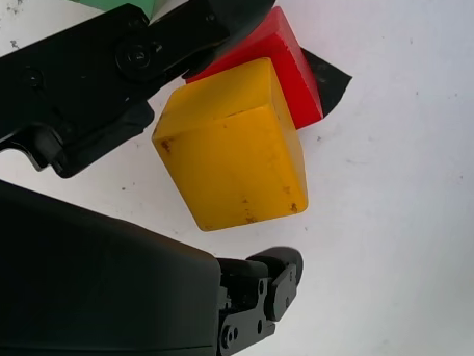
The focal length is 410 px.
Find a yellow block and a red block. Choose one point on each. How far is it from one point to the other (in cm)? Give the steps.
Yellow block: pixel (225, 137), depth ≈ 14.5 cm
Red block: pixel (273, 41), depth ≈ 17.0 cm
Offset across the image ≈ 4.7 cm
Depth offset = 17.0 - 14.5 = 2.5 cm
Total distance = √(offset across the image² + depth offset²) = √(4.7² + 2.5²) = 5.3 cm
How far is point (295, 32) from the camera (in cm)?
21.4
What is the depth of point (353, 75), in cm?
22.1
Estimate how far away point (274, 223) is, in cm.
29.2
